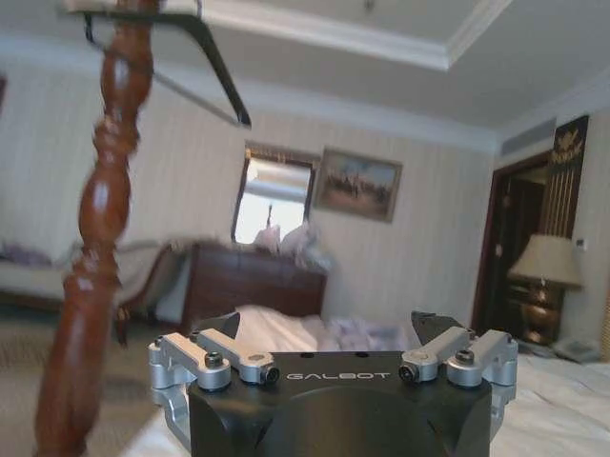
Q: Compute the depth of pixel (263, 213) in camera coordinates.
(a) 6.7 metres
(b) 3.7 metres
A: (b) 3.7 metres
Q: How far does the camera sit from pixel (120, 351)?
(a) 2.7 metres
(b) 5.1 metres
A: (a) 2.7 metres
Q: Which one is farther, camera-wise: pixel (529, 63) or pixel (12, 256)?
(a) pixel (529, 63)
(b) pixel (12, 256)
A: (b) pixel (12, 256)
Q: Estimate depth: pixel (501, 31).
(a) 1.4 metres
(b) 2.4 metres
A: (b) 2.4 metres
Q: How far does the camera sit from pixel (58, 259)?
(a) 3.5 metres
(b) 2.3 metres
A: (a) 3.5 metres
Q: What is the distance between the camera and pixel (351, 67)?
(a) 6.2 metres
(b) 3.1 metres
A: (b) 3.1 metres
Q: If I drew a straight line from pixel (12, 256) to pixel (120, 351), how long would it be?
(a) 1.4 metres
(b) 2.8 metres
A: (a) 1.4 metres
